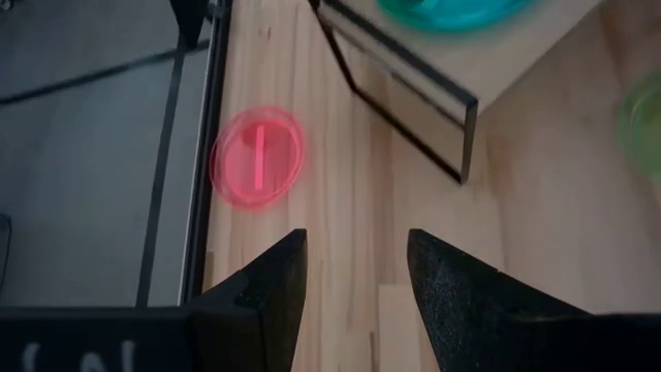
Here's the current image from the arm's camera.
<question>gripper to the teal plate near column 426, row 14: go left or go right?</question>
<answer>right</answer>
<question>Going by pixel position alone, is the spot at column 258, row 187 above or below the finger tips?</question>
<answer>above</answer>
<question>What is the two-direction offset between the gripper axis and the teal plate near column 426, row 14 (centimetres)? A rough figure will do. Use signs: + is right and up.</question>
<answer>[7, 10]</answer>
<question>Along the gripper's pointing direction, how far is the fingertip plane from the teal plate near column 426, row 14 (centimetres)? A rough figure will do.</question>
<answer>23</answer>
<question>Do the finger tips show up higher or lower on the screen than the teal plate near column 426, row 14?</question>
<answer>lower</answer>
